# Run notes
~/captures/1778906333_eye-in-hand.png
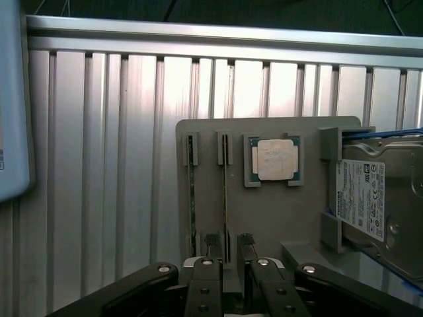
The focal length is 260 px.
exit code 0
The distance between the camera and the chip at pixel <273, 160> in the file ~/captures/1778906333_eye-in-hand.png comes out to 27.7 cm.
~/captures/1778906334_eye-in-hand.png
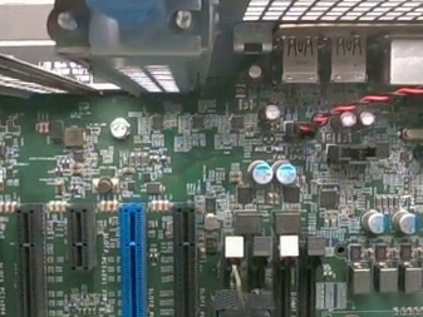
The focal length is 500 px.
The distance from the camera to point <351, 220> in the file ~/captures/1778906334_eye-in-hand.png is 20.3 cm.
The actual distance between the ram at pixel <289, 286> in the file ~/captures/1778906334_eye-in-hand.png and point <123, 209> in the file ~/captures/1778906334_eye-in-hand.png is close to 7.3 cm.
